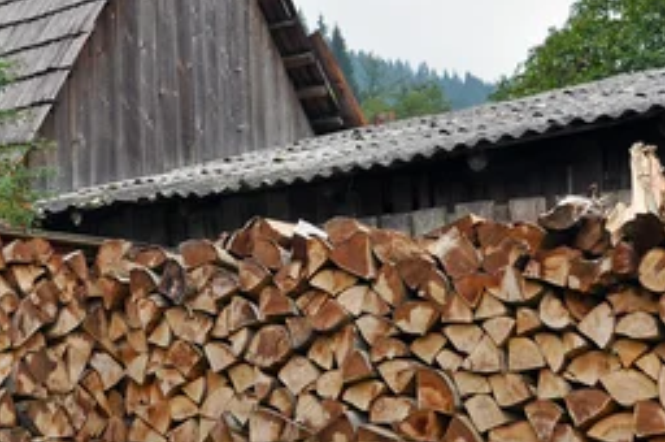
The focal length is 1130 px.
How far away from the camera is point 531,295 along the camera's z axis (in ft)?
15.4

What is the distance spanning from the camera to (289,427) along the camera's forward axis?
5.20 m

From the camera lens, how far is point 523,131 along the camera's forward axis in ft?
22.7

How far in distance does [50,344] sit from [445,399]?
1.90 metres

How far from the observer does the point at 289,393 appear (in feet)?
17.3

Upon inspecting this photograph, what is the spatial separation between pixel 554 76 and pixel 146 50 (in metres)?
16.4

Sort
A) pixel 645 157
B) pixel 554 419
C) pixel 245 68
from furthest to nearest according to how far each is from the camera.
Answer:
1. pixel 245 68
2. pixel 645 157
3. pixel 554 419

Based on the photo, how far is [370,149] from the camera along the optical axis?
797cm

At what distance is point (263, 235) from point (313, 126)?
9.60 meters

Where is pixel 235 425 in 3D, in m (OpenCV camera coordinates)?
(-0.47, 0.98, 5.39)

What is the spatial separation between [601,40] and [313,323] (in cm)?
2201

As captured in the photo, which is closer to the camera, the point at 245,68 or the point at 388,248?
the point at 388,248

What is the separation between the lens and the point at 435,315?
4.91 m

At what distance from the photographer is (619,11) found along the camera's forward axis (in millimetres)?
26133

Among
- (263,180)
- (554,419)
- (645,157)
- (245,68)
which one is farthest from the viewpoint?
(245,68)

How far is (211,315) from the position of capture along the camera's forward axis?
5.52 meters

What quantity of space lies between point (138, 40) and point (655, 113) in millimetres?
6303

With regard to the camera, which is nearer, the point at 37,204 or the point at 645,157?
the point at 645,157

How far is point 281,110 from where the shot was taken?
14056 mm

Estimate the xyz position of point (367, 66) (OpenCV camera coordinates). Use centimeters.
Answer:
(238, -1091, 8092)

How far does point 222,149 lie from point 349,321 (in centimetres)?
777

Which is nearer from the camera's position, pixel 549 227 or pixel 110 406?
pixel 549 227

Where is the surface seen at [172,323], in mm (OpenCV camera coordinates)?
(-805, 517, 5619)
